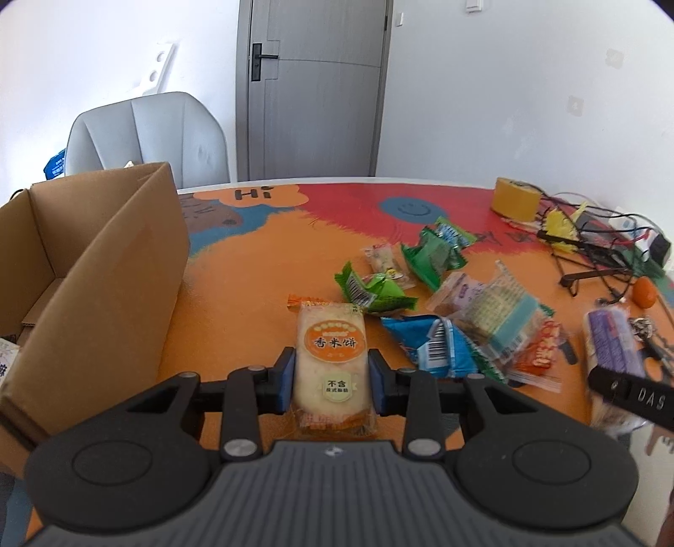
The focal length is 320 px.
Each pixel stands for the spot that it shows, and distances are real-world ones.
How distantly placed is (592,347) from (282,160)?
1.844 m

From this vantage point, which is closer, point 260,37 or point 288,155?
point 260,37

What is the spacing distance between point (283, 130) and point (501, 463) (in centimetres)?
188.2

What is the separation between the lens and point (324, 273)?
10.58 inches

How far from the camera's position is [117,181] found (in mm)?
189

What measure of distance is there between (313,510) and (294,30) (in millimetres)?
1918

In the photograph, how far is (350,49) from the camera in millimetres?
1442

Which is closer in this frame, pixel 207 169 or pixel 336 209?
pixel 336 209

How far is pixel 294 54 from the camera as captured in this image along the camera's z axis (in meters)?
1.401

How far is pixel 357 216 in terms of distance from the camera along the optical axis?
0.372 meters

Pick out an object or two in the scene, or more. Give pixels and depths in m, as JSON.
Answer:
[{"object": "open cardboard box", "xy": [105, 269], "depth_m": 0.107}, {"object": "rice cracker packet", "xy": [330, 337], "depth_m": 0.143}, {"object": "grey chair", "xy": [144, 135], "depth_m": 0.683}]

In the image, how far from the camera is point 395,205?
0.407m

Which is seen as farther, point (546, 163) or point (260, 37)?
point (260, 37)

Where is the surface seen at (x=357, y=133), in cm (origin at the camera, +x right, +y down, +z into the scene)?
(15.3, -91.4, 178.0)

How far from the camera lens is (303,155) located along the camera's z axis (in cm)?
178.5

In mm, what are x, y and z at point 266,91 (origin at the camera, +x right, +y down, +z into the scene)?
(-372, -1063, 1498)

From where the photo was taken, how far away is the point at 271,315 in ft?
0.727

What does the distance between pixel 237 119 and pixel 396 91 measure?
903 millimetres
